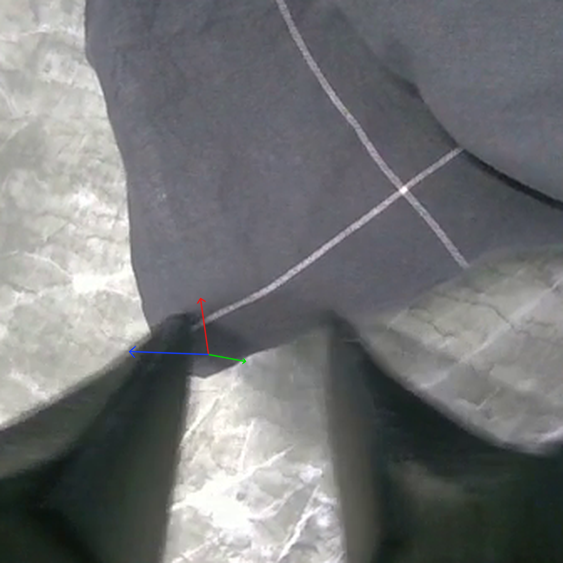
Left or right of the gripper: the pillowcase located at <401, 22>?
right
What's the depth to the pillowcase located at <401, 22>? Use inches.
5
